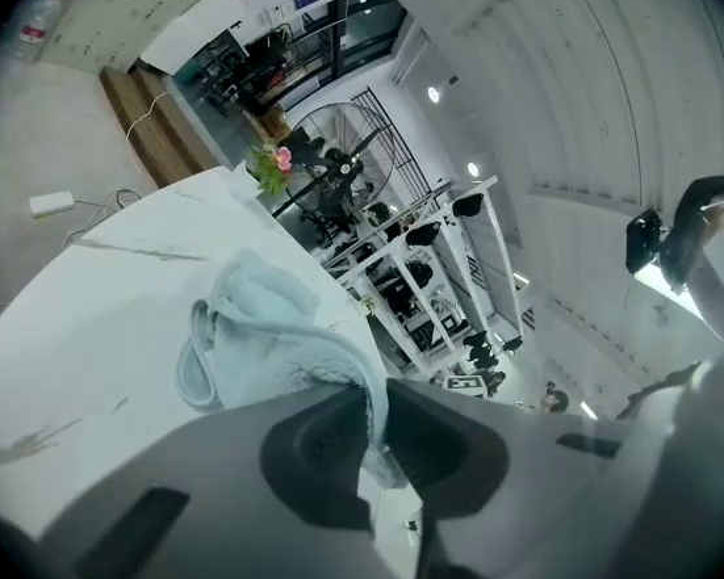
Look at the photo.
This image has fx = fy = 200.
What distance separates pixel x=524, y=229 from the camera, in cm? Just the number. 198.7
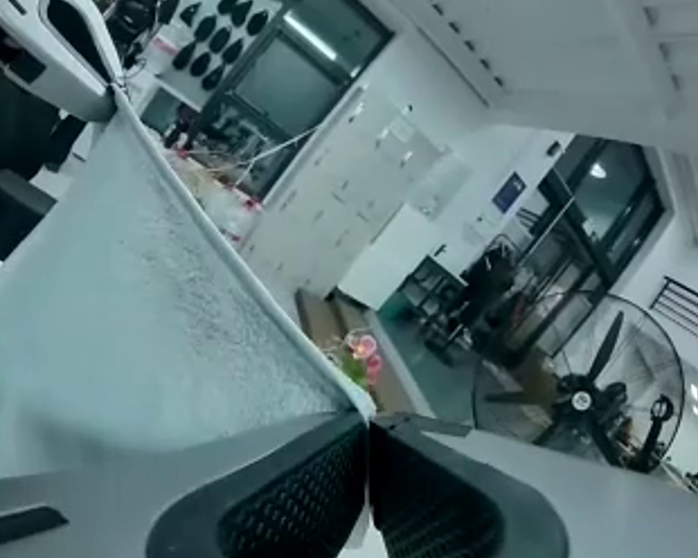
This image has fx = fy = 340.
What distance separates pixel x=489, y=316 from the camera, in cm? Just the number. 443.8
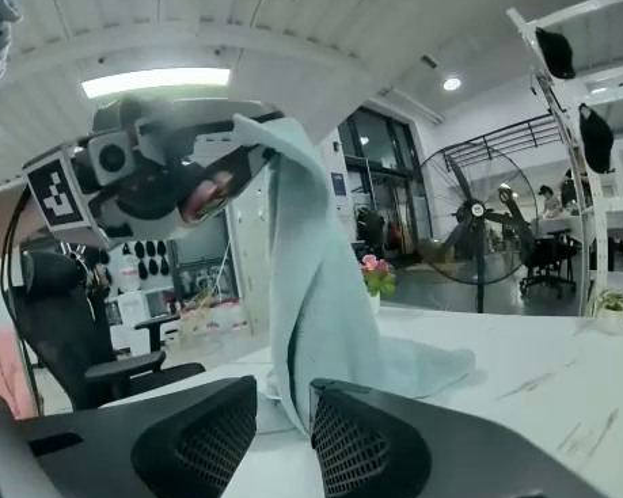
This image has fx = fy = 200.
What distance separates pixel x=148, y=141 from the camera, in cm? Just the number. 9.6
